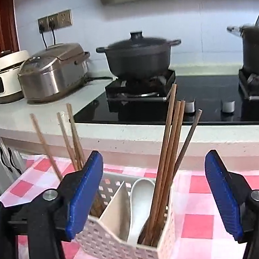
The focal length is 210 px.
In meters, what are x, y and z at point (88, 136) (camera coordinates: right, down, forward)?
(-0.103, 0.018, 0.512)

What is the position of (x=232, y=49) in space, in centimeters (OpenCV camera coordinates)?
(46.3, -36.0, 80.0)

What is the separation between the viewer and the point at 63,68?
0.803 m

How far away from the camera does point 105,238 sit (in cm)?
23.8

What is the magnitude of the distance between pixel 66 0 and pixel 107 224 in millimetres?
1121

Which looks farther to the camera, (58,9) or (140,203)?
(58,9)

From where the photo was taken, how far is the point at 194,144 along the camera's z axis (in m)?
0.418

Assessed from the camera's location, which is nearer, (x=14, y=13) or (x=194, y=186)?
(x=194, y=186)

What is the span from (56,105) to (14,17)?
881 millimetres

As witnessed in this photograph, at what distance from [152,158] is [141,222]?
0.234 m

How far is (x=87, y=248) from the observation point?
0.295m

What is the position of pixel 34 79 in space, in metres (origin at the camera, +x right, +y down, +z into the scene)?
(-0.394, -0.192, 0.763)

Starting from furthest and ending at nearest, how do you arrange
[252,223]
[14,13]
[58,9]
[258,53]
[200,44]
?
1. [14,13]
2. [58,9]
3. [200,44]
4. [258,53]
5. [252,223]

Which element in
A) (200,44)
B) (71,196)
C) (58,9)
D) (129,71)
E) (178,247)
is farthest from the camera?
(58,9)

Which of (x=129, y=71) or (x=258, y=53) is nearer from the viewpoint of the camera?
(x=258, y=53)

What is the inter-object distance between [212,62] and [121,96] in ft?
1.598

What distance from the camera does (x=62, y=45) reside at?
0.876m

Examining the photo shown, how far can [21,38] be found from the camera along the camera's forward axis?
116.2 cm

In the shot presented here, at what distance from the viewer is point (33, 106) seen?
824 millimetres

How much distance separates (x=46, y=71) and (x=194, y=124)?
69.7cm

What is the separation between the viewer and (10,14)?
1057 mm

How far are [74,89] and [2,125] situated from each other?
1.235 feet

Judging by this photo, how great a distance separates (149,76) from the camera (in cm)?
64.8
